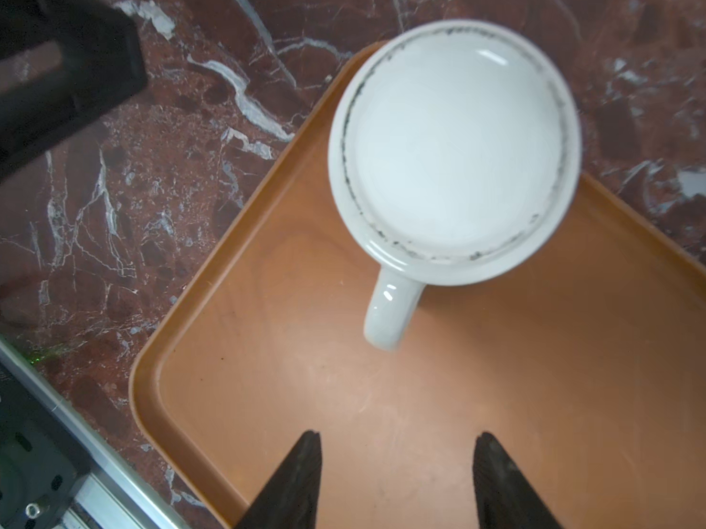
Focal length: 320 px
Aligning the fingers with the white faceted mug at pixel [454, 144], as seen in the wrist camera, takes a vertical move of 7.3 cm up.
Along where the gripper points, the separation between its tips and the white faceted mug is 4.5 cm.
To center on the white faceted mug, the arm must translate right.
